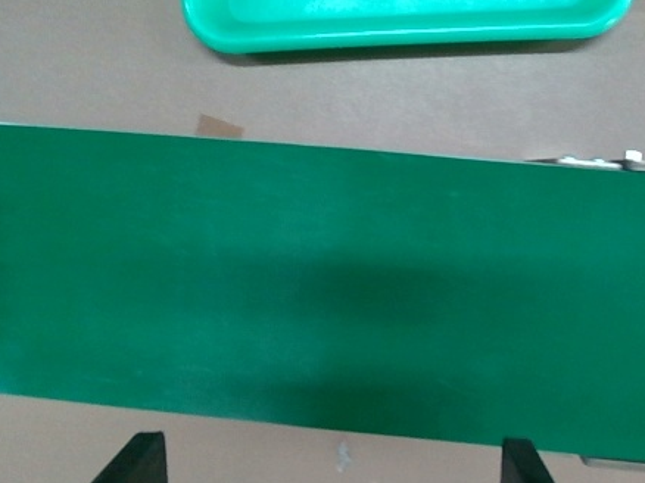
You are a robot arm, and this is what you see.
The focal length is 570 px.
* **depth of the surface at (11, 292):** 319 mm
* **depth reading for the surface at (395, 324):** 290 mm
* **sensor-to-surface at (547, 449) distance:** 287 mm
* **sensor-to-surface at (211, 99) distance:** 362 mm
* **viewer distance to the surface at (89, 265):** 311 mm
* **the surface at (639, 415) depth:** 279 mm
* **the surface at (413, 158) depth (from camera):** 278 mm
